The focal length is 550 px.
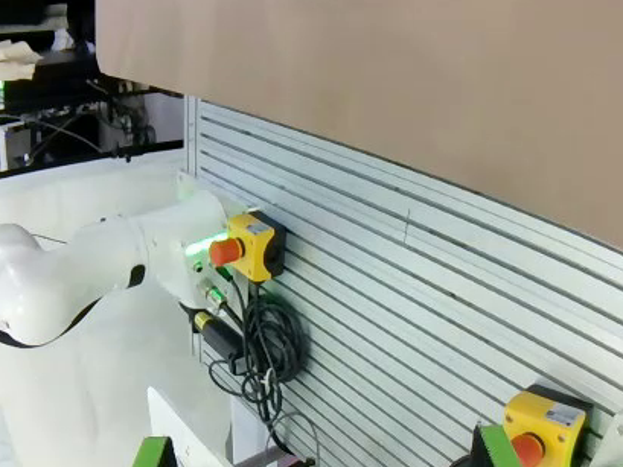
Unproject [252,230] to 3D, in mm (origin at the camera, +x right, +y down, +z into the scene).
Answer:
(-85, -5, 787)

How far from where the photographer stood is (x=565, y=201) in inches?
12.82

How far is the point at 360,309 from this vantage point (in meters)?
0.716

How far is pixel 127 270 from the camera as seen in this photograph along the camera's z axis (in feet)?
2.655

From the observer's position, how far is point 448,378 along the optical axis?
2.026 ft

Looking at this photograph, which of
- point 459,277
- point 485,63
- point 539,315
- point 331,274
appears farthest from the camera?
point 331,274

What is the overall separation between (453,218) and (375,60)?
0.710 ft

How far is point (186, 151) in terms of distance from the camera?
3.257 feet

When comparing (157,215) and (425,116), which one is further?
(157,215)

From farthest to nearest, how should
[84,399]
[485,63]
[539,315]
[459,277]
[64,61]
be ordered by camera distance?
[64,61] > [84,399] > [459,277] > [539,315] > [485,63]

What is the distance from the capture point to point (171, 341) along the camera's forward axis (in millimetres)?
1981

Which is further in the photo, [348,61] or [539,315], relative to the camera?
[539,315]

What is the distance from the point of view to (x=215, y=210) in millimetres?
898

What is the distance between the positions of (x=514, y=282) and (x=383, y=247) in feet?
0.600

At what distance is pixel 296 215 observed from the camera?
2.570ft

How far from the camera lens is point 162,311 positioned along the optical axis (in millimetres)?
1939

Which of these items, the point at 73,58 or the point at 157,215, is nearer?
the point at 157,215

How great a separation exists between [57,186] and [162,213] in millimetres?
335

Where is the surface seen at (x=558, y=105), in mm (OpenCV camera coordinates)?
(152, -82, 316)

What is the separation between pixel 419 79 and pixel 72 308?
0.574 m

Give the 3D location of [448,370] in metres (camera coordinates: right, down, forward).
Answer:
(0.160, 0.157, 0.615)

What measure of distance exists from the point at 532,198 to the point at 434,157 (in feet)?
0.276

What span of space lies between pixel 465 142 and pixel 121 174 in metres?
0.896
